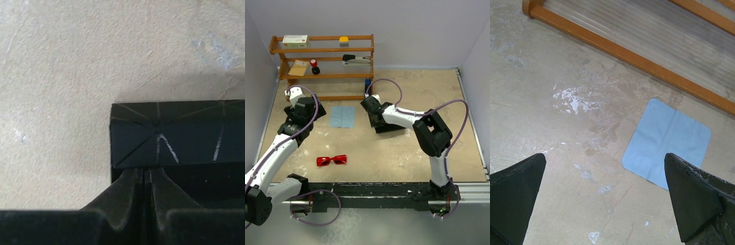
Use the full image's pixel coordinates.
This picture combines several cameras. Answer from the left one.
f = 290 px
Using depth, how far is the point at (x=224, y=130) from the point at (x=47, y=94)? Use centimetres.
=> approx. 8.4 cm
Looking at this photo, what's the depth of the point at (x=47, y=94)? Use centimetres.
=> approx. 14.1 cm
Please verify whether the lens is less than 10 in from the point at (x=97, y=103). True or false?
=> true
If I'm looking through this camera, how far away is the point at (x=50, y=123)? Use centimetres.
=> approx. 14.7 cm
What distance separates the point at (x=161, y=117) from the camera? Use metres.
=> approx. 0.127 m
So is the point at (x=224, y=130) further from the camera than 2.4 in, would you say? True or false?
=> true
